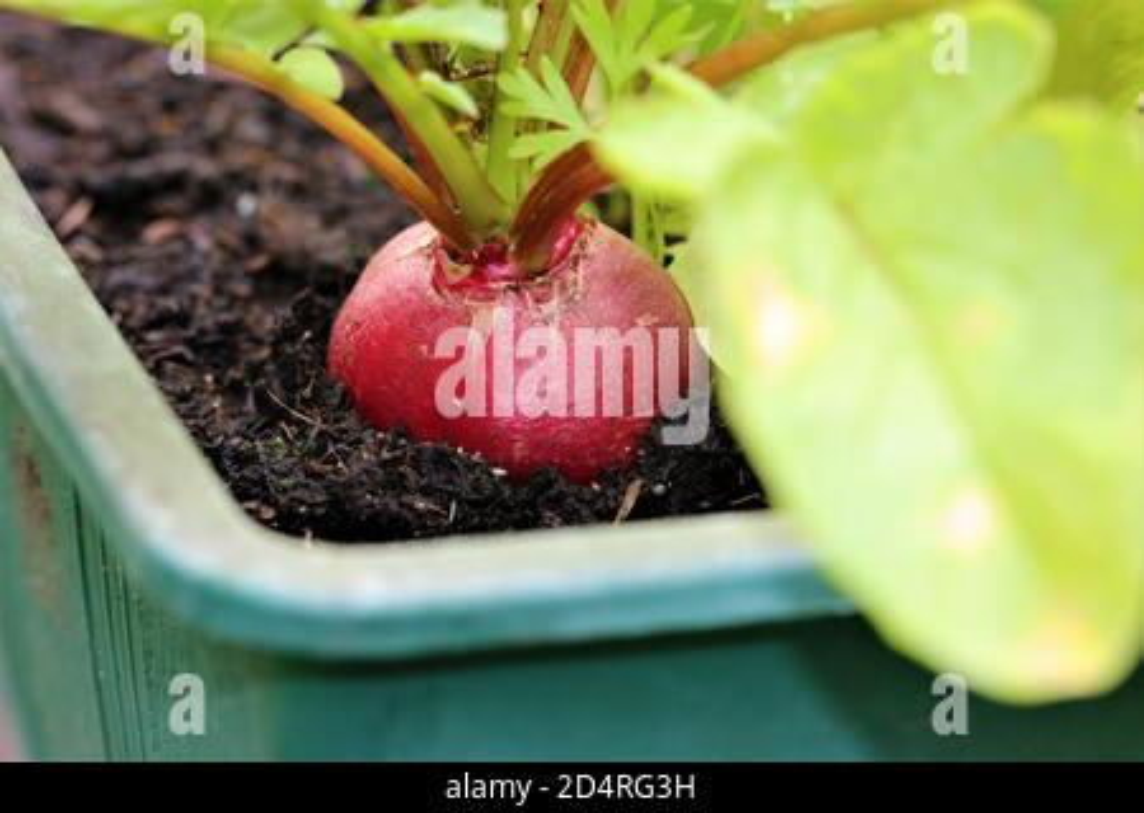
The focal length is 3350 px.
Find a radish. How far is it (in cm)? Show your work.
Pixel: (527, 303)
Edges: (331, 339), (687, 359)
Apparent size = sqrt((687 - 331)^2 + (359 - 339)^2) = 357 px
Actual size: about 3.2 cm
Distance = focal length * actual size / apparent size = 3350 * 3.2 / 357 = 30.0 cm
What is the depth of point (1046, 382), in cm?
23.4
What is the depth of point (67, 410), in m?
0.26
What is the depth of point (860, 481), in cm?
23.1
